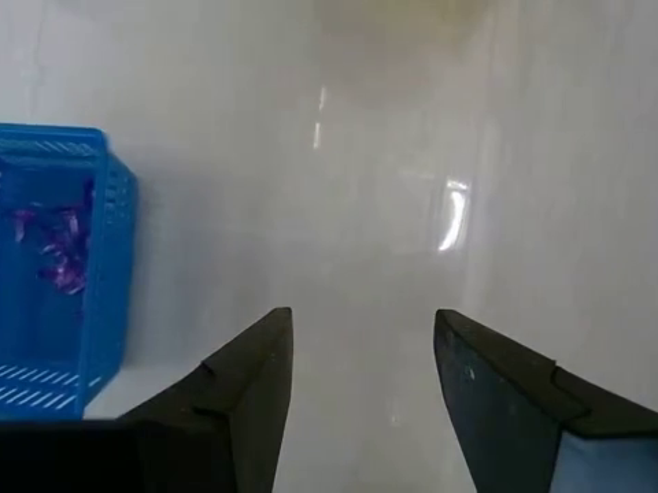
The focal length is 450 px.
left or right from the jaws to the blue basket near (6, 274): left
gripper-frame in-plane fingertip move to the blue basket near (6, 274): left: 21.3 cm, down: 5.4 cm
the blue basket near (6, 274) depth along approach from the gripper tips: 16.1 cm
